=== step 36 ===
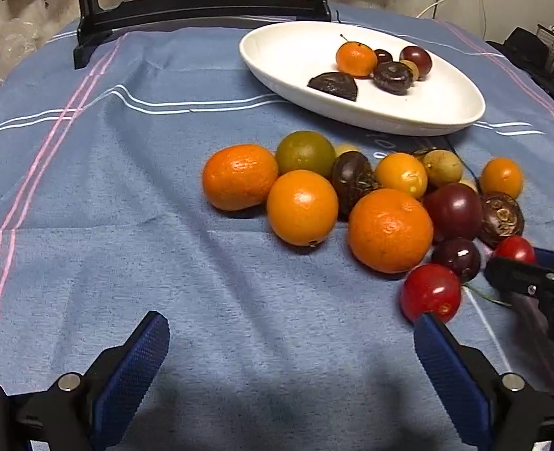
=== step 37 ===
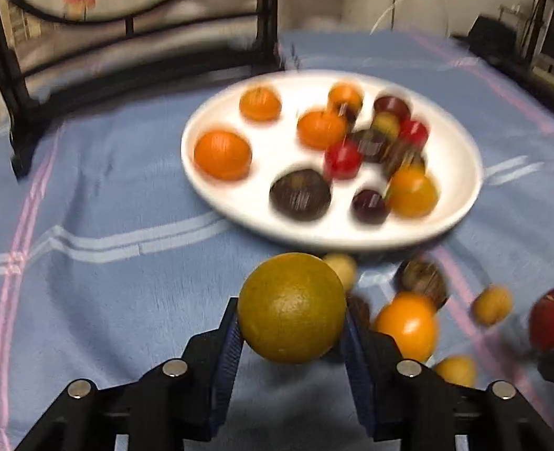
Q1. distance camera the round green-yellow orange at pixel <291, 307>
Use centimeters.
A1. Depth: 9.5 centimeters.

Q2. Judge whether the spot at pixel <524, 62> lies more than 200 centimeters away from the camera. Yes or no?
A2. No

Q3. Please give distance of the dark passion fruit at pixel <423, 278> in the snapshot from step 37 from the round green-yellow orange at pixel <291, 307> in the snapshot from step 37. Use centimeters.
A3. Just about 11.6 centimeters.

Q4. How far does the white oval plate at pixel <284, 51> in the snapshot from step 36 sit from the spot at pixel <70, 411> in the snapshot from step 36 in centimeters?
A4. Around 36.4 centimeters.

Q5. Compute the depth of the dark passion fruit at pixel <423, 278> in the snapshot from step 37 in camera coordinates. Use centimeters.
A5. About 17.7 centimeters from the camera.

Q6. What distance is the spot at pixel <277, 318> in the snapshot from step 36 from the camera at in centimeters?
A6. About 14.4 centimeters from the camera.

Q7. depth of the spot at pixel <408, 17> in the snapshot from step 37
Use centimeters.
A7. Close to 99.5 centimeters.

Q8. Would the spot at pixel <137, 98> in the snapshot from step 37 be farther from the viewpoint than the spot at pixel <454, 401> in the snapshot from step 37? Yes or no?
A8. Yes

